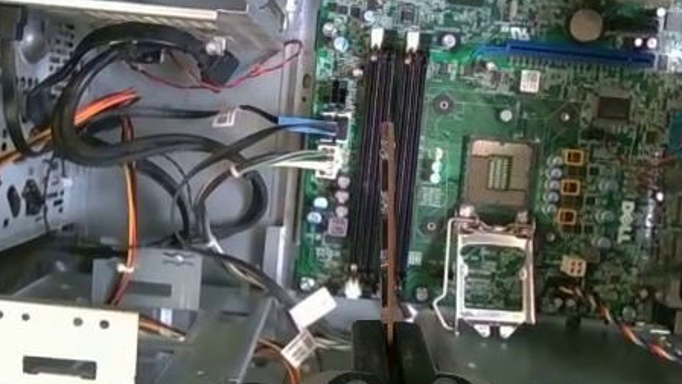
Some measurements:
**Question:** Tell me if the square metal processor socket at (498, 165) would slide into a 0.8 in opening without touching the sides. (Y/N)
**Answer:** N.

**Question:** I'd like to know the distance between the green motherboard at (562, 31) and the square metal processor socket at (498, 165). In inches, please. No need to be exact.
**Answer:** They're about 4 in apart.

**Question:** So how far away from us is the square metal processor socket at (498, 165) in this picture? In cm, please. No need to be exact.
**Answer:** Roughly 37 cm from the viewpoint.

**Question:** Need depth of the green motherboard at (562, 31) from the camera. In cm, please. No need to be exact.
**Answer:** 37 cm.

